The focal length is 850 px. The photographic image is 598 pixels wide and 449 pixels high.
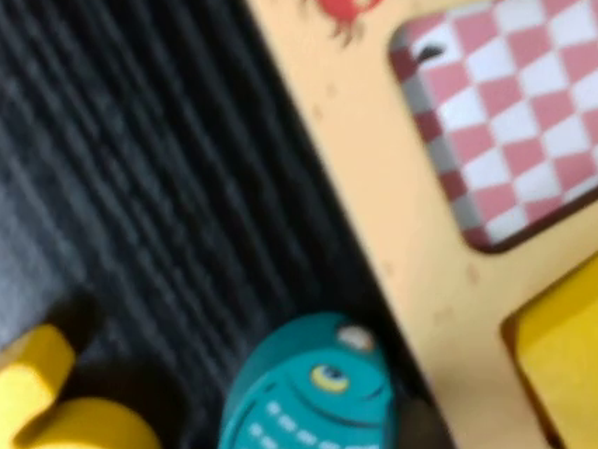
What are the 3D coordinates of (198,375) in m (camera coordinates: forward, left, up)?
(0.136, 0.016, -0.024)

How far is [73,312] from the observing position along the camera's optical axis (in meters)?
0.132

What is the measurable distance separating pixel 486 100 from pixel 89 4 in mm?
56

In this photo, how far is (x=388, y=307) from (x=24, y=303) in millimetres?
57

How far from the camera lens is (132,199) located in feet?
0.414

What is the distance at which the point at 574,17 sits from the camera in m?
0.113

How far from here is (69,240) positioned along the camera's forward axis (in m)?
0.128

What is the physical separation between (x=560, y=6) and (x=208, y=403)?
0.261 feet

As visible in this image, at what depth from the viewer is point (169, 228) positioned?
0.128 meters

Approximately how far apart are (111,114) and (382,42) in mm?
40

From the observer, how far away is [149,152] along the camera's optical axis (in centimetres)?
12.4

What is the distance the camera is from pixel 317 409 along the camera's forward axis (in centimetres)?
12.3

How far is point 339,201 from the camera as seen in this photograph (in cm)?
12.5

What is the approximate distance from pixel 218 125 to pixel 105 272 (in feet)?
0.097

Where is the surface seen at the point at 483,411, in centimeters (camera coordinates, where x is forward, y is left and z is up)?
(13.0, -2.8, -2.8)

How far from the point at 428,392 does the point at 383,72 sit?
0.050 m

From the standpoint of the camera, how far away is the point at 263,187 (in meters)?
0.125

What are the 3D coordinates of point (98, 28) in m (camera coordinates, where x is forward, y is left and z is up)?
(0.117, 0.028, 0.027)
